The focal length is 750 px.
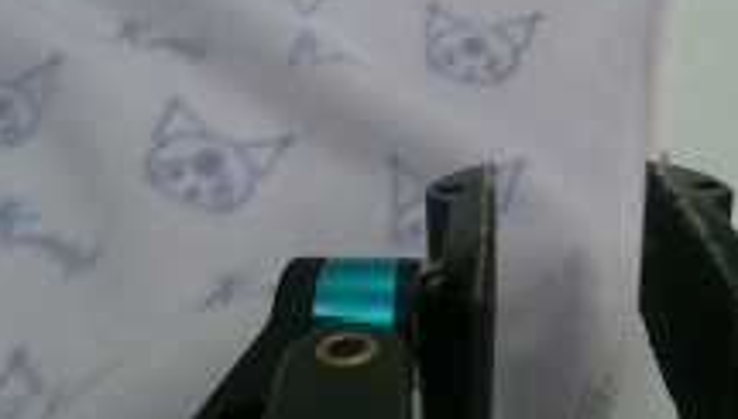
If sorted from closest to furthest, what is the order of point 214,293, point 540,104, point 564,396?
point 564,396
point 214,293
point 540,104

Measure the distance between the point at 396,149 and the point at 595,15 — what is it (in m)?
0.062

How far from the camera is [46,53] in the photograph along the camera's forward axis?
177 mm

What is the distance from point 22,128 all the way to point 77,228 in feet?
0.104

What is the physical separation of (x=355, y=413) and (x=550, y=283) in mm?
76

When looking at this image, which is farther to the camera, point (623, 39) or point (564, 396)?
point (623, 39)

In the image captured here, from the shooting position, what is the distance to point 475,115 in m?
0.160

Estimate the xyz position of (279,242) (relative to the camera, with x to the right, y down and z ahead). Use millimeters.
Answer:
(-16, 6, 144)

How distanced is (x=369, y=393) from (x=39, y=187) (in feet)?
0.390

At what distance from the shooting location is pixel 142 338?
134mm

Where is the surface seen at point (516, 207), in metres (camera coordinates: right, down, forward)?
(0.029, 0.000, 0.144)

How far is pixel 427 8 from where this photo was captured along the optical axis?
0.579 feet

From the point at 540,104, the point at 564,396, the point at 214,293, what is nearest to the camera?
the point at 564,396

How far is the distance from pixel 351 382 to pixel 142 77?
4.88 inches

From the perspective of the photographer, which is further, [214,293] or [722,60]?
[722,60]

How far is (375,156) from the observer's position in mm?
154

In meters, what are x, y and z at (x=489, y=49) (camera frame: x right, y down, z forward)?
(0.028, -0.037, 0.168)

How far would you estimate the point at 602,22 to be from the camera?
171mm

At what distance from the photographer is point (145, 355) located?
13.0 centimetres

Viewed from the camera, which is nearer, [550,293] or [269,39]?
[550,293]

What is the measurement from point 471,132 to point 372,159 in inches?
0.86

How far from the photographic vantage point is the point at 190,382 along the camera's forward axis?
121mm

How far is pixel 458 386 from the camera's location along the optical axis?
0.077m
